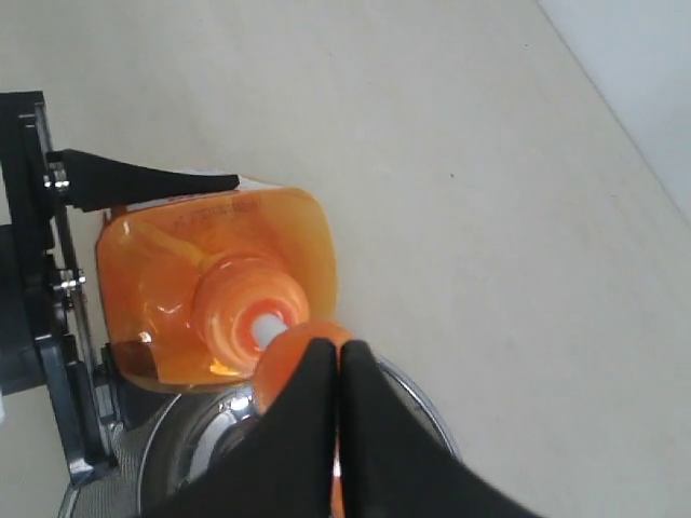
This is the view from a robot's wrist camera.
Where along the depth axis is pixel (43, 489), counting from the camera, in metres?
0.318
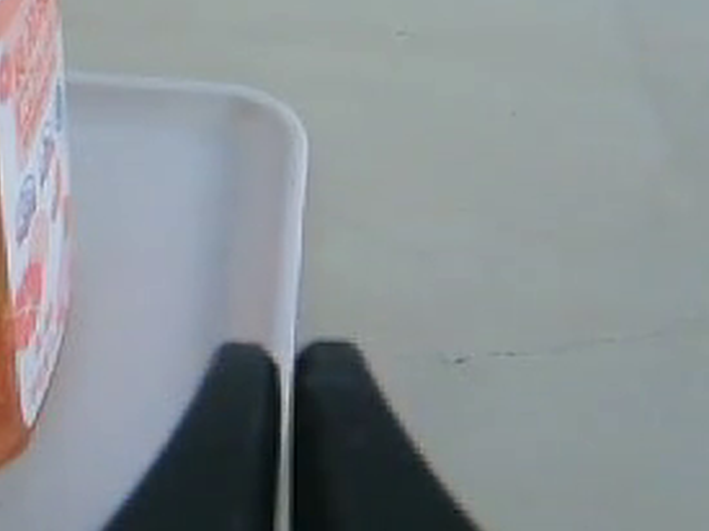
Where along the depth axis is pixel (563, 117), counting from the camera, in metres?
0.441
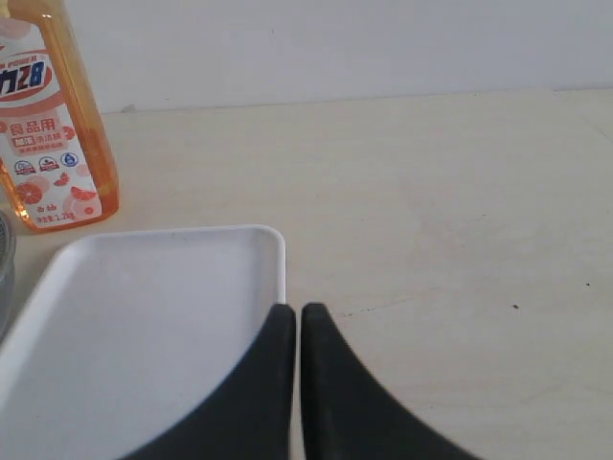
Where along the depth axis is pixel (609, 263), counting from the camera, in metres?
0.383
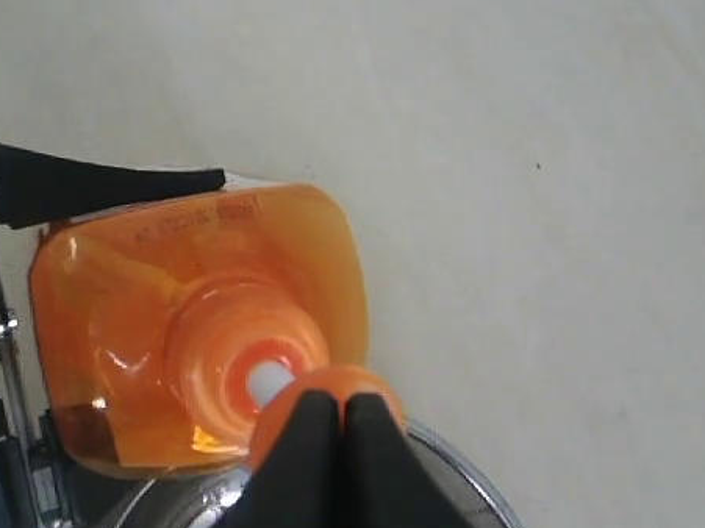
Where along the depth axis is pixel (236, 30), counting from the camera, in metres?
0.450
